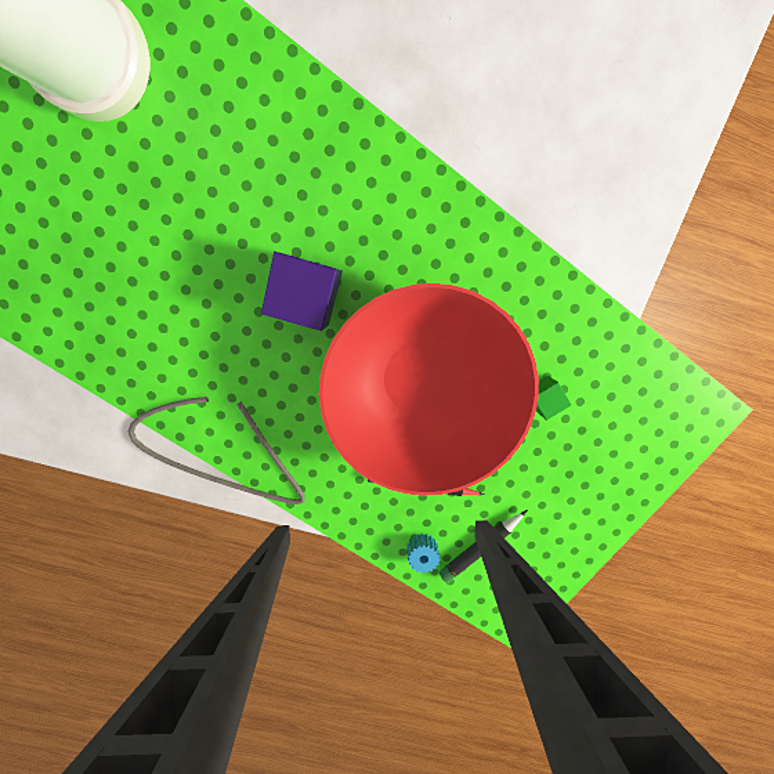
how far to the marker seen at (473,553) from the fingertips
Roughly is fine. Answer in a sentence. -> Right now, the marker seen at (473,553) is 0.31 m from the gripper tips.
Shift the hand to face the cube seen at (300,290): how much over and up or down? Roughly is fine. Answer in a sentence. -> Aiming the tool tip at the cube seen at (300,290) without moving forward requires 0.06 m left and 0.08 m up.
move needed by the fingertips to reach the spot at (185,274), gripper frame
Roughly is fine. Answer in a sentence. -> Reaching the spot at (185,274) means the fingers travel 0.16 m left, 0.09 m up and 0.25 m forward.
